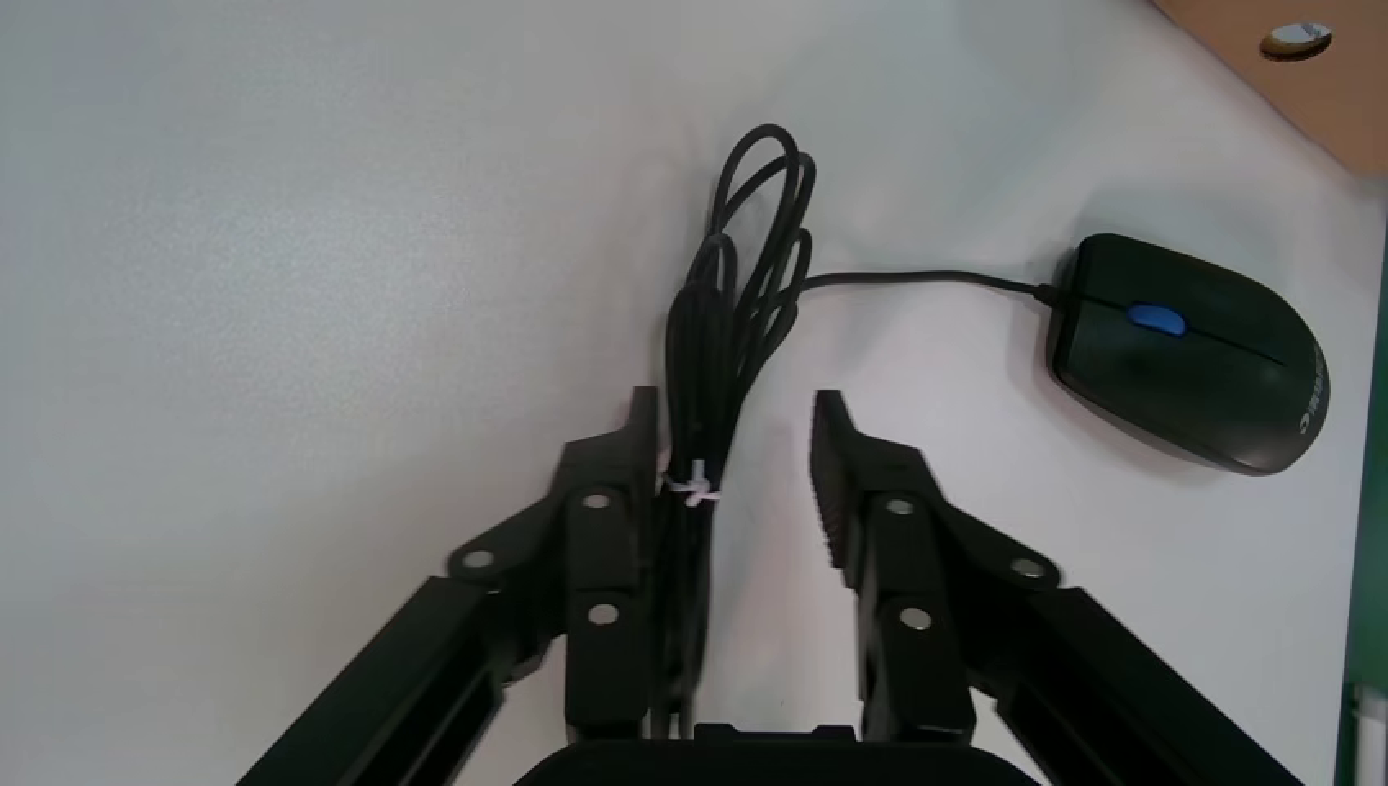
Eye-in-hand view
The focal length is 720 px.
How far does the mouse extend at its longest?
9.4 cm
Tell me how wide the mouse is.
5.7 cm
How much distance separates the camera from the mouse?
21.7 cm
